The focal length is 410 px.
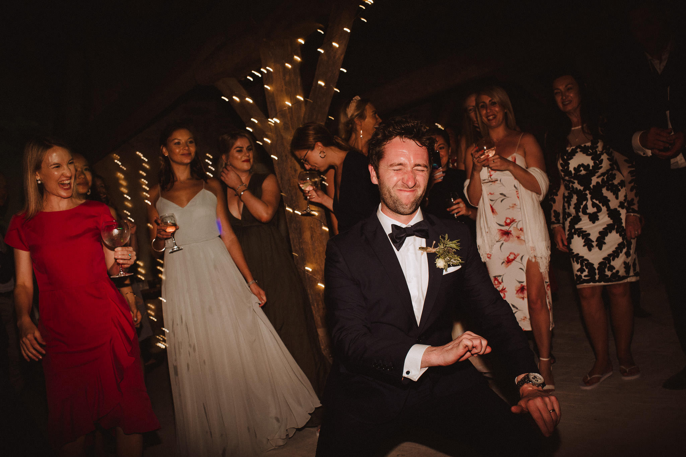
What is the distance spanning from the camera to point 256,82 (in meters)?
7.67

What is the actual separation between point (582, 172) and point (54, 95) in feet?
25.2

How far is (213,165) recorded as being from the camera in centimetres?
748

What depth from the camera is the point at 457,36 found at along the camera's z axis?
7910mm

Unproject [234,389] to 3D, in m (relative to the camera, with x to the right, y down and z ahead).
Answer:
(-0.68, 1.02, 2.62)

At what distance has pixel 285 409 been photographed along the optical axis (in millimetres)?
2746

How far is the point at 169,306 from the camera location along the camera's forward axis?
106 inches

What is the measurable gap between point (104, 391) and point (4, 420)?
803 millimetres

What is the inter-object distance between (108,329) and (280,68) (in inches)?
93.3

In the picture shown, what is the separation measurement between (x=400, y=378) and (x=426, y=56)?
29.5ft

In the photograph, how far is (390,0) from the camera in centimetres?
586

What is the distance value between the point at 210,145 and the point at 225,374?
5.68 meters

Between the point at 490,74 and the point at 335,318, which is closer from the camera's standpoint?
the point at 335,318

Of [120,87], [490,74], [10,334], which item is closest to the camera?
[10,334]

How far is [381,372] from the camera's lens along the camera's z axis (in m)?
1.45

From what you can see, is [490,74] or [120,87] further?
[120,87]

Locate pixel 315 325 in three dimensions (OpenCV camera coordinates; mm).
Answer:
(-225, 796, 3414)

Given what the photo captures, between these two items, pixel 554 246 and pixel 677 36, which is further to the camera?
pixel 554 246

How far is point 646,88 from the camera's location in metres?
2.55

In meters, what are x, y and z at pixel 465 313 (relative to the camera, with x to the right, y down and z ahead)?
(1.02, 0.70, 3.43)

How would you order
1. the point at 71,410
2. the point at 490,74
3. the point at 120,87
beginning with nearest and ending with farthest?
1. the point at 71,410
2. the point at 490,74
3. the point at 120,87

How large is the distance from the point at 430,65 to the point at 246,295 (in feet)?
14.1

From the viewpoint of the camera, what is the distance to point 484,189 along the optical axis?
301cm
